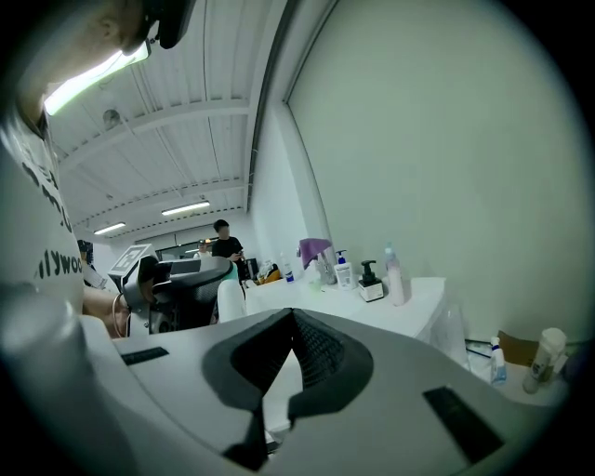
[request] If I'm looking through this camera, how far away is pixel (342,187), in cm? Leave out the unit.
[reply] 85.4
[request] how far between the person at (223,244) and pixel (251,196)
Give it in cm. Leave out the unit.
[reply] 188.7
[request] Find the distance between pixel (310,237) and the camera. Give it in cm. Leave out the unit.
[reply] 103.5
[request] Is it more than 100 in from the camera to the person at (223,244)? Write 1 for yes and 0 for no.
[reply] 0
